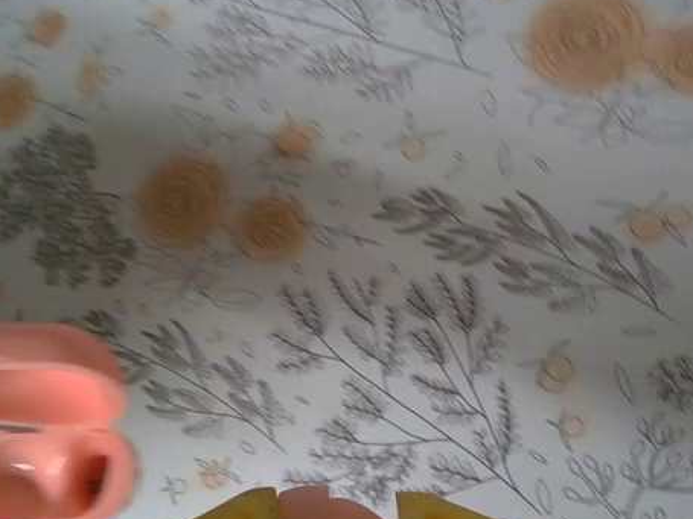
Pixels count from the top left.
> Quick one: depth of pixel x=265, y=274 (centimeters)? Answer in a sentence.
In this image, the depth of pixel x=265, y=274 is roughly 23.4 centimeters.
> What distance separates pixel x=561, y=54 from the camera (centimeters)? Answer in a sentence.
Pixel x=561, y=54 has a depth from the camera of 23.7 centimeters.
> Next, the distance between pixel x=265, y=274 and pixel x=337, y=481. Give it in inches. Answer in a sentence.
Pixel x=265, y=274 and pixel x=337, y=481 are 3.3 inches apart.
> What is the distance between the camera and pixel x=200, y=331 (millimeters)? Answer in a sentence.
Along the camera's viewing axis, pixel x=200, y=331 is 233 millimeters out.
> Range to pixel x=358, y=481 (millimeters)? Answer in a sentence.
The distance from the camera to pixel x=358, y=481 is 209 millimeters.
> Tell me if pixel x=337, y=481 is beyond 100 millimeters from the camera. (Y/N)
Y
